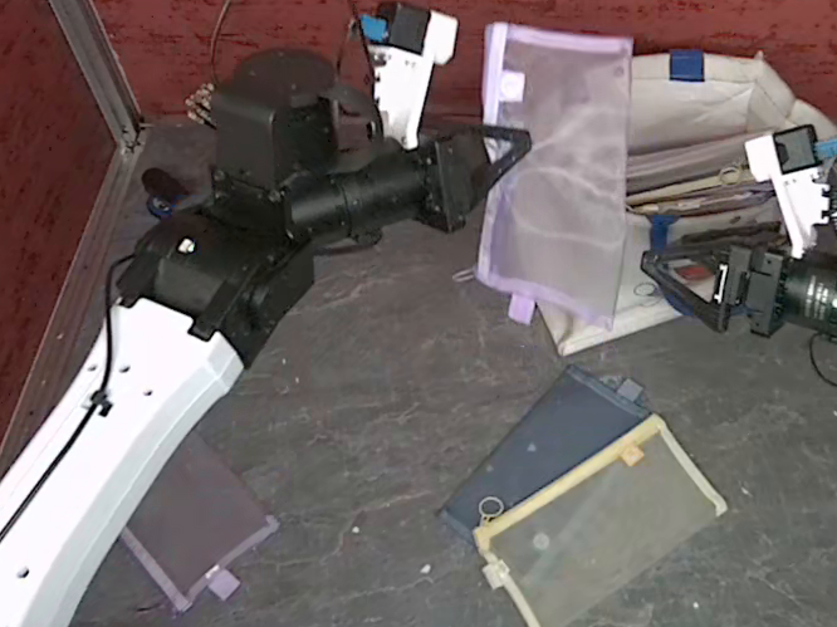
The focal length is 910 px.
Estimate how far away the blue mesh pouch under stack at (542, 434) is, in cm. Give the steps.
Physical span ≈ 22.7 cm
Endpoints: (449, 490), (634, 378)
Span in pixels = √((634 − 449)² + (490 − 378)²) = 216 px
Distance from the camera = focal length × physical span ÷ span in pixels = 910 × 22.7 ÷ 216 = 95.6 cm
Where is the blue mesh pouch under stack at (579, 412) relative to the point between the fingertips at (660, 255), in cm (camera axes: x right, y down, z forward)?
-4.6, 17.9, 25.3
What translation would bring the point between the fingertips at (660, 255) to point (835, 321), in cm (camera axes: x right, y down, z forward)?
10.8, 4.1, -8.1
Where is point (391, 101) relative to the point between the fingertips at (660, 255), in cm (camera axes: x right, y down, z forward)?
-19.2, -10.6, -12.0
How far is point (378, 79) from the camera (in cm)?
58.6
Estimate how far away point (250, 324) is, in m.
0.50
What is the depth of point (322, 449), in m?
0.95
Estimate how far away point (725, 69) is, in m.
0.99
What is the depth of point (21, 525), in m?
0.42
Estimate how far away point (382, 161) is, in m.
0.59
